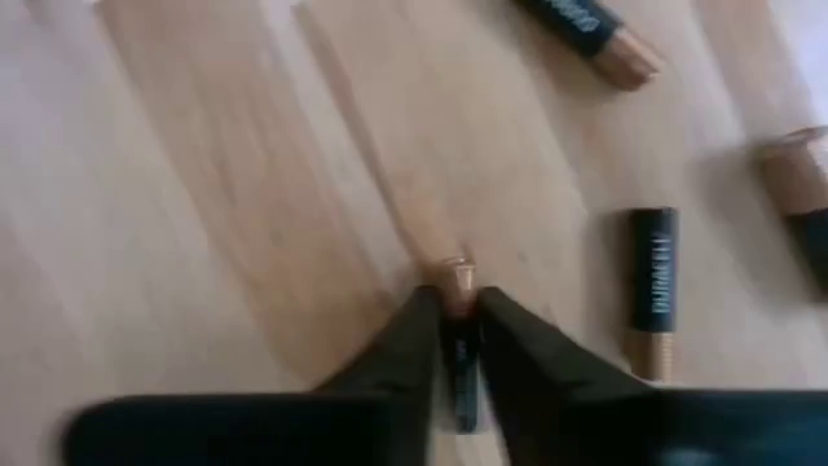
To shift a digital zoom from framing the copper-topped dark cylindrical battery at [795, 157] to framing the black-and-copper battery at [653, 221], which horizontal direction must the view pan in the image, left or right?
Answer: left
Facing the same way as the lens, would the black-and-copper battery at [653, 221] be off to your left or right?
Answer: right
Which vertical rule-of-thirds line is the copper-topped dark cylindrical battery at [795, 157] nearer to: left or right?
Answer: right
